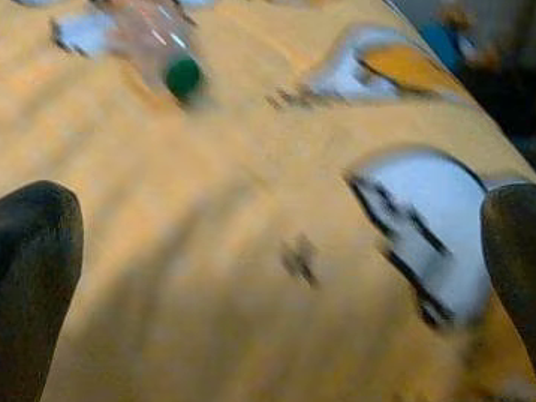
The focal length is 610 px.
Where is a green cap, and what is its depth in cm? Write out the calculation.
Position in the image: (183, 74)
Edge pixels: (169, 90), (197, 62)
Size in the image = sqrt((197 - 169)**2 + (90 - 62)**2) = 40 px
Actual size ~ 2.8 cm
Depth = focal length * actual size / size in the image = 610 * 2.8 / 40 = 42.7 cm
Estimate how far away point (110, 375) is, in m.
0.343
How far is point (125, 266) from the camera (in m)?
0.338
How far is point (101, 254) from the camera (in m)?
0.342
